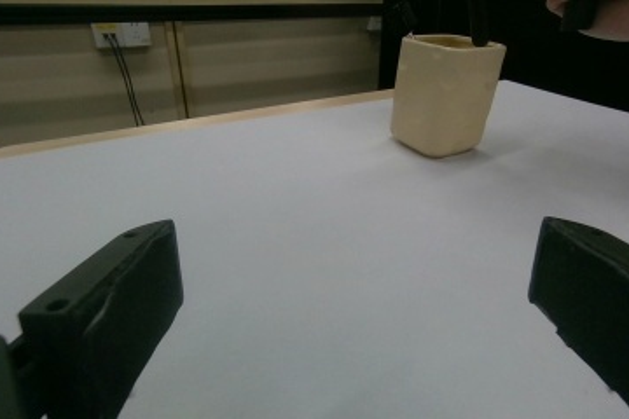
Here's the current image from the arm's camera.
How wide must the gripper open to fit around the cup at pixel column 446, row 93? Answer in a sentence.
To grasp the cup at pixel column 446, row 93, the gripper must open about 9.8 cm.
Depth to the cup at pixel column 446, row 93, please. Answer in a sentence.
The distance from the camera to the cup at pixel column 446, row 93 comes out to 35.4 cm.
